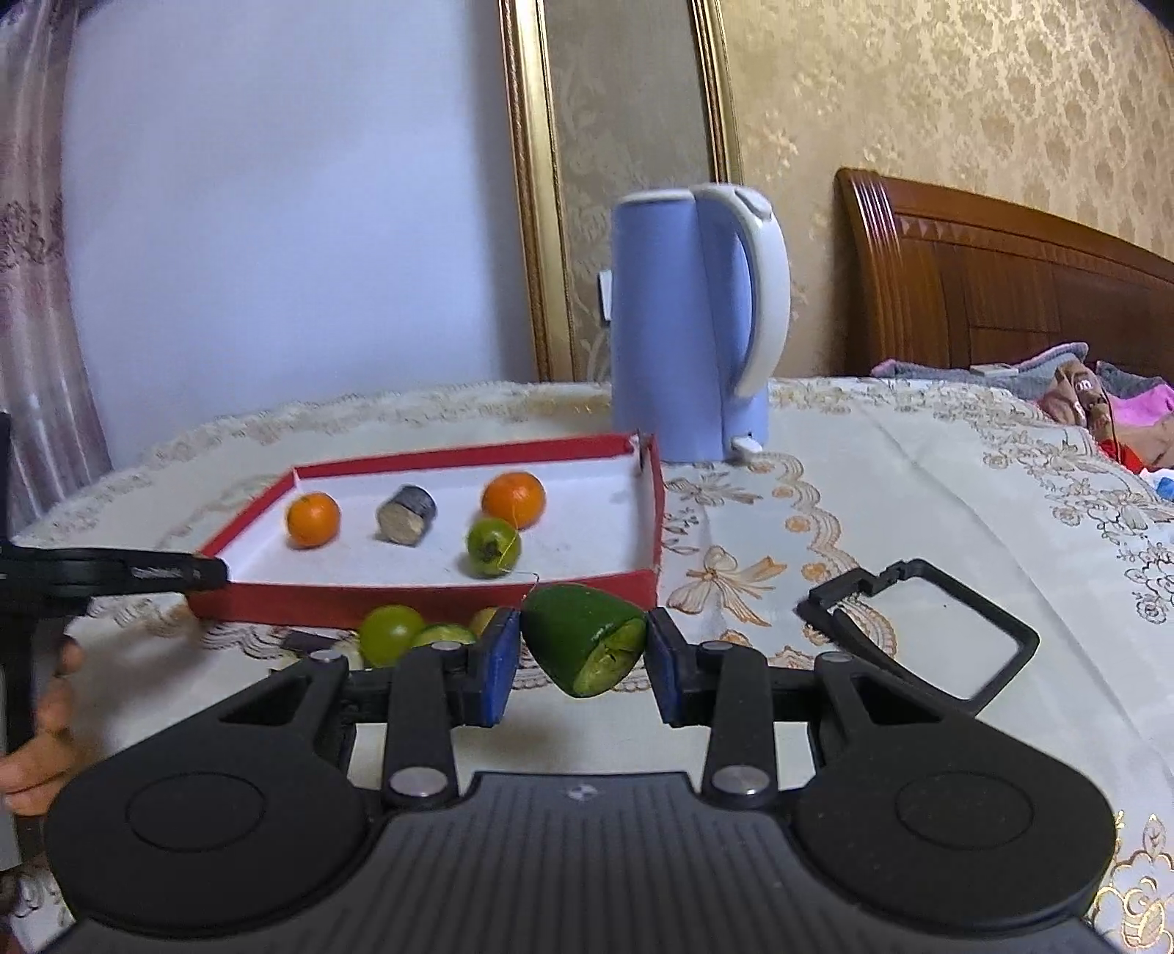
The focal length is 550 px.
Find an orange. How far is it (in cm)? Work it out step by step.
Position in the image: (515, 498)
Edge pixels: (489, 484), (543, 511)
Size in the image = sqrt((543 - 489)^2 + (511 - 484)^2) = 60 px
Actual size ≈ 4.2 cm
Depth = focal length * actual size / size in the image = 550 * 4.2 / 60 = 38.5 cm
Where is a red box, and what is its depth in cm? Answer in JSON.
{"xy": [596, 534], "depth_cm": 36.4}
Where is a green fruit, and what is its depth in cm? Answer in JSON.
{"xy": [389, 630], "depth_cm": 24.7}
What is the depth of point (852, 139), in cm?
87.8
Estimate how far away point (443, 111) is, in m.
0.878
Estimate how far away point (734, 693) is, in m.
0.078
